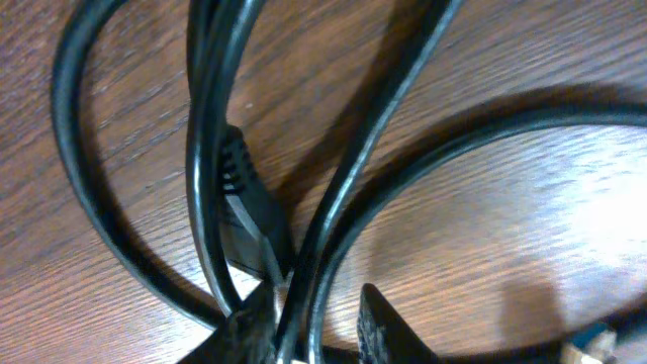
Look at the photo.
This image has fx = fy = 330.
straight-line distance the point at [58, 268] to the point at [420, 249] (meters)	0.12
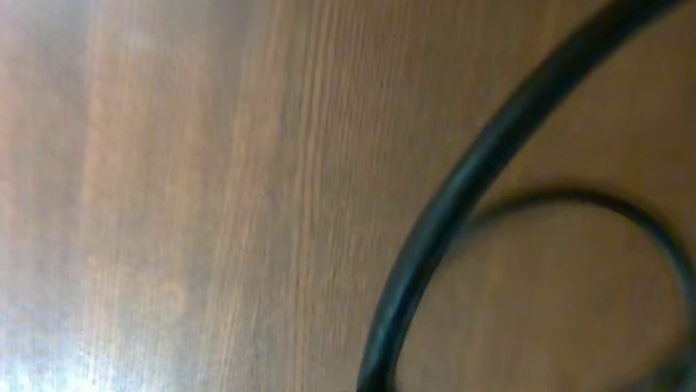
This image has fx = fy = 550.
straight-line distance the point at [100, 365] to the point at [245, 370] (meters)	0.08
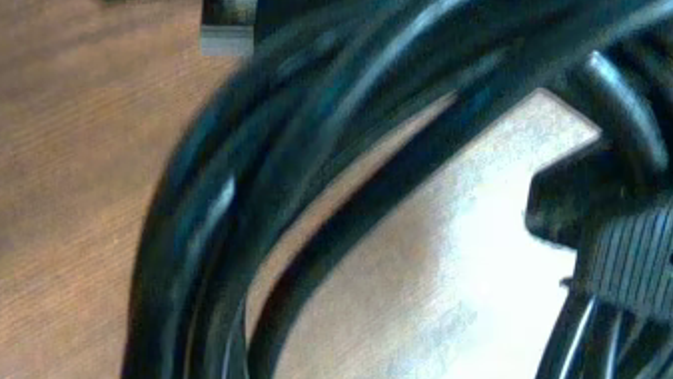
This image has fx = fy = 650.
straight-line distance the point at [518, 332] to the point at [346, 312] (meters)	0.09
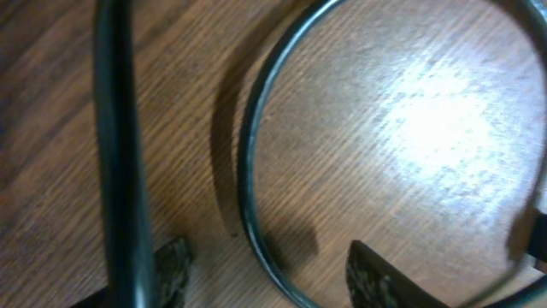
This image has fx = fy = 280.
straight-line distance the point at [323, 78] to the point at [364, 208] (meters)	0.05
